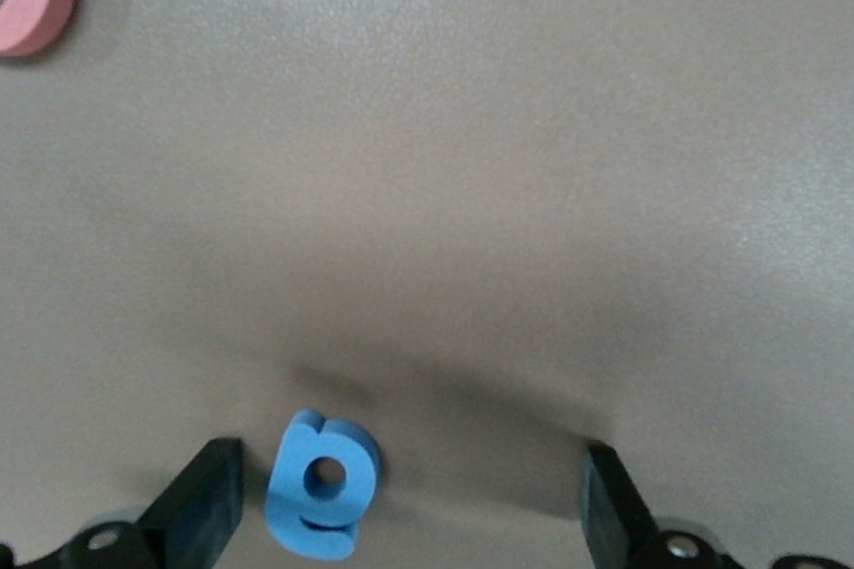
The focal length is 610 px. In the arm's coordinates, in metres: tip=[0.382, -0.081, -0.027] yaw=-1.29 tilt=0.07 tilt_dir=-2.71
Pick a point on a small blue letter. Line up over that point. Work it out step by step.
Small blue letter: at (311, 513)
Where the gripper would land: (411, 475)
Gap right in the image ≈ -0.021 m
Gap up in the image ≈ 0.005 m (measured parallel to the ground, though from here the point appears below the landing spot)
Image right, in the arm's axes = (cos(yaw), sin(yaw)) = (cos(-1.29), sin(-1.29)) = (0.277, -0.961)
Image up, in the arm's axes = (-sin(yaw), cos(yaw)) = (0.961, 0.277)
Move = gap right × image right + gap up × image up = -0.021 × (0.277, -0.961) + 0.005 × (0.961, 0.277) = (-0.001, 0.022) m
New position = tip + move = (0.382, -0.081) + (-0.001, 0.022) = (0.381, -0.059) m
Distance to move = √((-0.001)² + 0.022²) = 0.022 m
Lined up already (within 0.02 m)? 0.022 ≥ 0.02, so no
